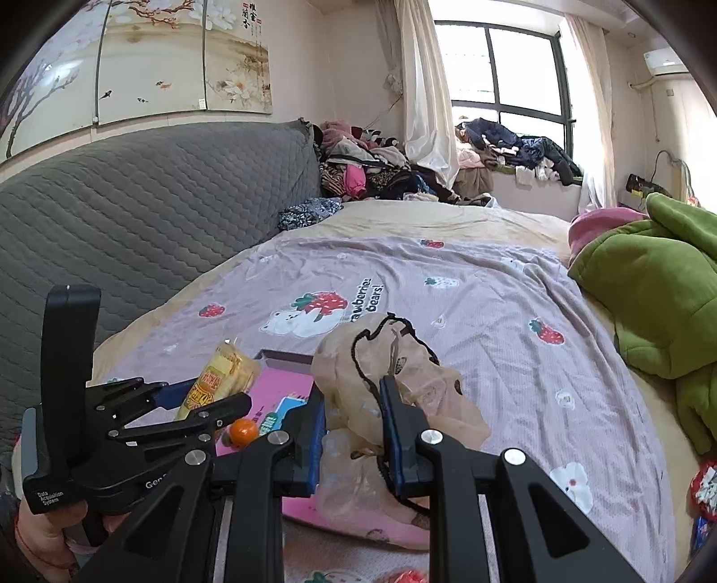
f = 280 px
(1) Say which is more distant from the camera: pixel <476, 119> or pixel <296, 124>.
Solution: Pixel <476, 119>.
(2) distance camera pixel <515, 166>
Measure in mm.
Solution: ~1981 millimeters.
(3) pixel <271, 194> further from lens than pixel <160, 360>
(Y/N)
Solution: Y.
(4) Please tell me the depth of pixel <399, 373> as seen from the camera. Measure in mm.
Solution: ~119 millimeters.
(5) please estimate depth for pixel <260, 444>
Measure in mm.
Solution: ~74 millimeters.
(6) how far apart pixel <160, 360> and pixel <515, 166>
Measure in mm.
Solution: ~2831 millimeters.
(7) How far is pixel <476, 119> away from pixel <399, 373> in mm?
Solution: ~3145 millimeters.
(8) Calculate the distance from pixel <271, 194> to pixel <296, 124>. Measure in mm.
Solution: ~692 millimeters.
